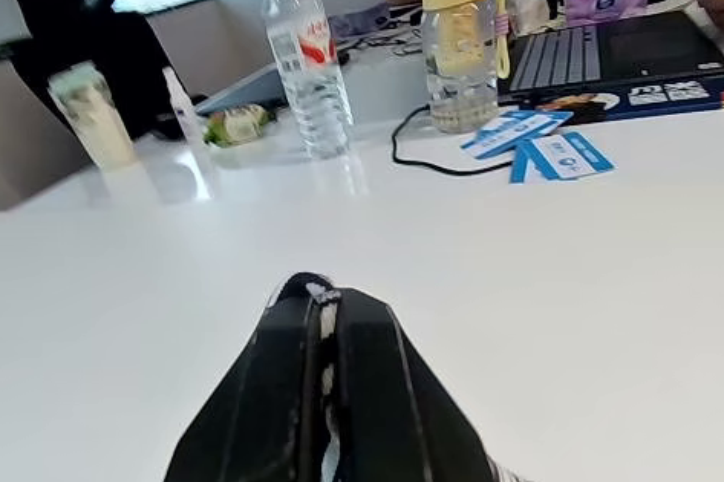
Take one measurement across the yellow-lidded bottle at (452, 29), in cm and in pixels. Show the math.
Physical size ≈ 8.1 cm
Endpoints: (422, 29), (495, 30)
Apparent size = √((495 − 422)² + (30 − 29)²) = 73 px
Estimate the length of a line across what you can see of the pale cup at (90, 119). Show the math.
Physical size ≈ 8.2 cm
Endpoints: (72, 129), (116, 107)
Apparent size = √((116 − 72)² + (129 − 107)²) = 49 px
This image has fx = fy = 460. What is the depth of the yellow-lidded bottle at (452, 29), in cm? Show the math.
Depth = focal length × physical size / apparent size = 460 × 8.1 / 73 = 51.0 cm
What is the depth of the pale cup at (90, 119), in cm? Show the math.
Depth = focal length × physical size / apparent size = 460 × 8.2 / 49 = 77.0 cm
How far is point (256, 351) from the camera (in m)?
0.074
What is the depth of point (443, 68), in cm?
53.9
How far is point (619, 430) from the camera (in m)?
0.206
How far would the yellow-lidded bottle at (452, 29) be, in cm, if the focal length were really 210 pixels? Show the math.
Depth = focal length × physical size / apparent size = 210 × 8.1 / 73 = 23.3 cm
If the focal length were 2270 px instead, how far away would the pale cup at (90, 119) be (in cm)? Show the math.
Depth = focal length × physical size / apparent size = 2270 × 8.2 / 49 = 379.9 cm
